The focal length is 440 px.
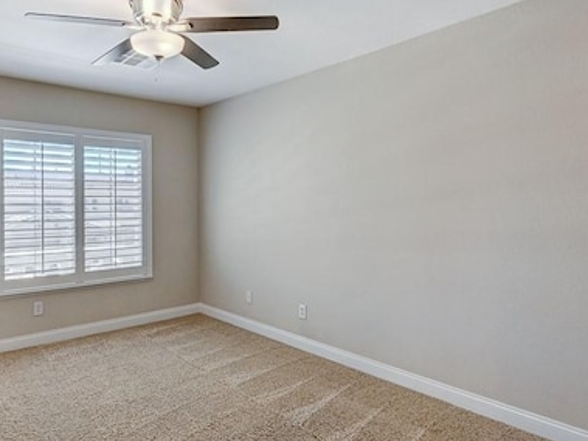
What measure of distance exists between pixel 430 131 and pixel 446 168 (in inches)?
11.5

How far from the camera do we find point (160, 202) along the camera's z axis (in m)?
4.90

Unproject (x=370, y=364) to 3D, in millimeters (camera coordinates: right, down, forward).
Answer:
(567, 1134, 3737)

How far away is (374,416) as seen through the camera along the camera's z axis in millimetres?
3047

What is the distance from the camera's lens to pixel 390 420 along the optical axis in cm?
302

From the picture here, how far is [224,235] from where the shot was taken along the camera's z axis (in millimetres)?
4978

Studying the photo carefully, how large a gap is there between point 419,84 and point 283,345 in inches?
102

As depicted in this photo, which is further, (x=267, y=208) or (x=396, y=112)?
(x=267, y=208)

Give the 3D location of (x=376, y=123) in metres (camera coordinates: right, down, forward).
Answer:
(0.63, -0.79, 3.61)

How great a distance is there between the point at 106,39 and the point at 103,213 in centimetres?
202

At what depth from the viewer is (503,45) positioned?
2948 millimetres

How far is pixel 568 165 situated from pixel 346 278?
1758 millimetres

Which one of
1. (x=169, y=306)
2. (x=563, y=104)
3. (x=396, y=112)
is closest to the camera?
(x=563, y=104)

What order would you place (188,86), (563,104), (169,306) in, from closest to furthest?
(563,104) → (188,86) → (169,306)

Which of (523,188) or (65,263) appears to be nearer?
(523,188)

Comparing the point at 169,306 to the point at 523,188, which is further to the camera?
the point at 169,306

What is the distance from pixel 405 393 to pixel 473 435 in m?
0.59

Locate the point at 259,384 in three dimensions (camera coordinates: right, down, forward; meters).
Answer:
(-0.29, 1.24, 3.41)

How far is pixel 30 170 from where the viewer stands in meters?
3.76

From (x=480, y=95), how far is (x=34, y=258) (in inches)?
155

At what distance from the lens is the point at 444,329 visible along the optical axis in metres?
3.33

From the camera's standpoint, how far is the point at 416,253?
345 centimetres

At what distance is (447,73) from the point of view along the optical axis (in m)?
3.19
